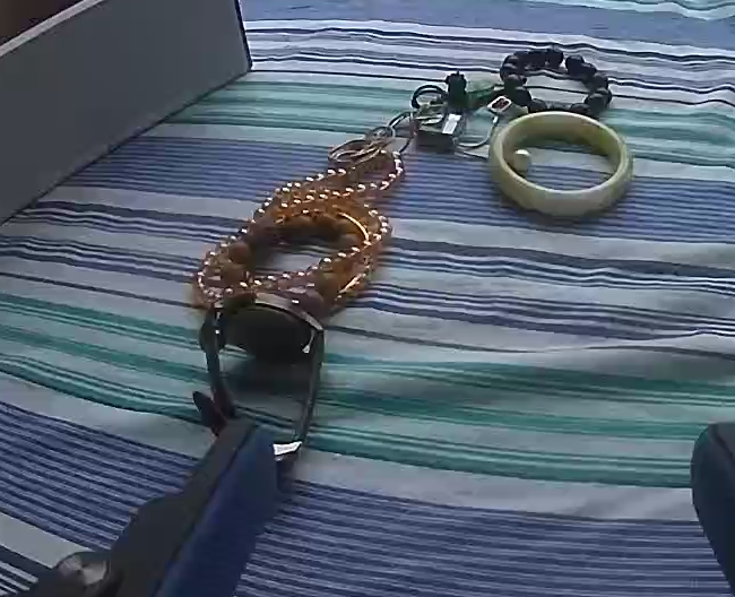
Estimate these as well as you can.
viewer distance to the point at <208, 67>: 447 mm
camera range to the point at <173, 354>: 320 mm
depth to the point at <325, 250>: 349 mm
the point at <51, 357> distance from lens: 327 mm
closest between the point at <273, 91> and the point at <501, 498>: the point at <501, 498>
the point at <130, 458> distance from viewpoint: 285 mm
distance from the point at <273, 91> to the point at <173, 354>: 212 mm
